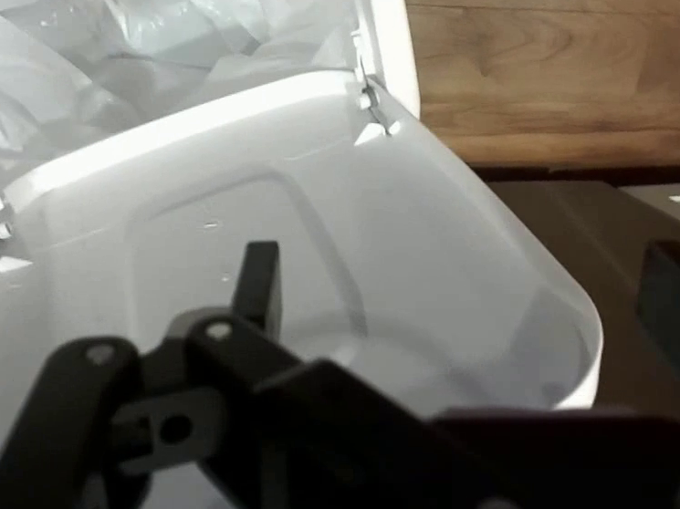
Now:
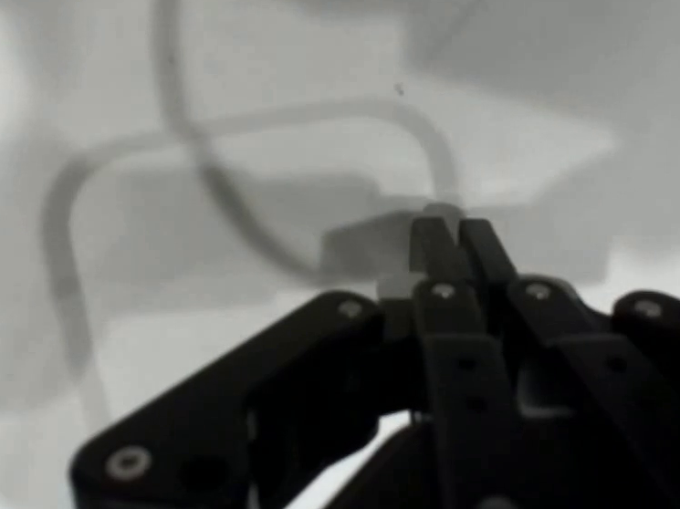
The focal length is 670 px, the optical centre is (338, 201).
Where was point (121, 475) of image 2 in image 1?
on the gripper
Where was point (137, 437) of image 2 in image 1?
on the gripper
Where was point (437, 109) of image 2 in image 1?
out of view
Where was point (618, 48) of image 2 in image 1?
out of view
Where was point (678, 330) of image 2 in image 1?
on the gripper
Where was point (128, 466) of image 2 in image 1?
on the gripper
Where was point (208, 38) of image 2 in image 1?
out of view
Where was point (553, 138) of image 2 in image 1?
out of view
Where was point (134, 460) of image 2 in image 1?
on the gripper
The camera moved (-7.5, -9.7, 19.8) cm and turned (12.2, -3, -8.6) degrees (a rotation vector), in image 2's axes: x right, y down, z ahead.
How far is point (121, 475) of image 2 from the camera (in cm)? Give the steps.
Same point in image 1: it moves with the camera, so can't triangulate
Depth ≈ 8.2 cm
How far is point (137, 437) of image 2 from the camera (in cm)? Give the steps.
Same point in image 1: it moves with the camera, so can't triangulate
Depth ≈ 8.9 cm
